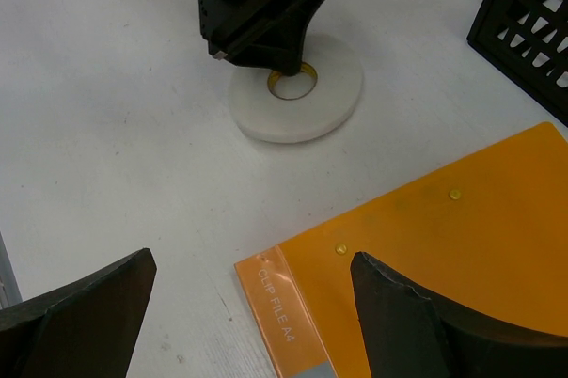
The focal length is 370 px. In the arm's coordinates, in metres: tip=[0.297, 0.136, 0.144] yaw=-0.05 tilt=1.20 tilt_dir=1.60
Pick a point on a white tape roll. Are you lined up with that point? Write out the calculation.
White tape roll: at (268, 118)
Spot straight below the gripper: (289, 292)
Gap right in the image ≈ -0.017 m
Gap up in the image ≈ 0.144 m
Image right, in the arm's axes = (cos(yaw), sin(yaw)) = (cos(-0.05), sin(-0.05)) = (0.999, -0.050)
Image up, in the arm's axes = (-sin(yaw), cos(yaw)) = (0.050, 0.999)
Move = gap right × image right + gap up × image up = -0.017 × (0.999, -0.050) + 0.144 × (0.050, 0.999) = (-0.010, 0.145) m
Target = tip + move = (0.297, 0.136) + (-0.010, 0.145) = (0.287, 0.281) m
Length of the move = √((-0.010)² + 0.145²) = 0.145 m
Lined up (within 0.02 m)? 0.145 ≥ 0.02, so no
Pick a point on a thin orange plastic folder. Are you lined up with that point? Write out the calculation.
Thin orange plastic folder: at (475, 230)
Spot straight below the gripper: (289, 292)
Gap right in the image ≈ 0.126 m
Gap up in the image ≈ 0.039 m
Image right, in the arm's axes = (cos(yaw), sin(yaw)) = (cos(-0.05), sin(-0.05)) = (0.999, -0.050)
Image up, in the arm's axes = (-sin(yaw), cos(yaw)) = (0.050, 0.999)
Move = gap right × image right + gap up × image up = 0.126 × (0.999, -0.050) + 0.039 × (0.050, 0.999) = (0.128, 0.033) m
Target = tip + move = (0.297, 0.136) + (0.128, 0.033) = (0.425, 0.169) m
Length of the move = √(0.128² + 0.033²) = 0.132 m
Lined up (within 0.02 m)? 0.132 ≥ 0.02, so no
